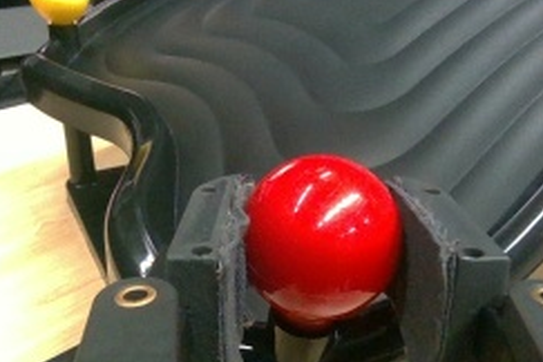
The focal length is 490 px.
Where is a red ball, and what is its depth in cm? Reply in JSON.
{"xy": [325, 231], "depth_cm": 8.4}
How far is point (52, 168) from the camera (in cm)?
36.8
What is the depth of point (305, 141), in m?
0.183
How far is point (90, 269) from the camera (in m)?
0.281
